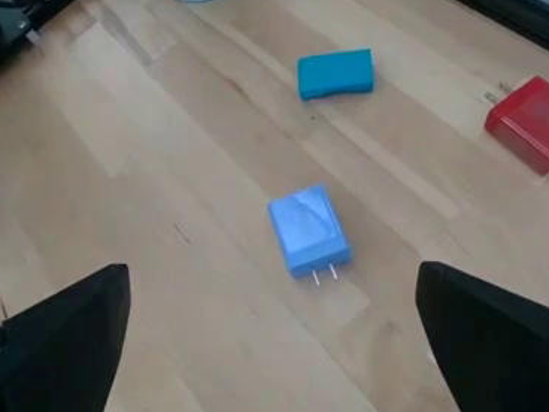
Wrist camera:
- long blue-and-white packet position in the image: not found
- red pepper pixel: no red pepper visible
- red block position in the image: (545, 121)
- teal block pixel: (336, 73)
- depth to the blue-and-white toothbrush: not found
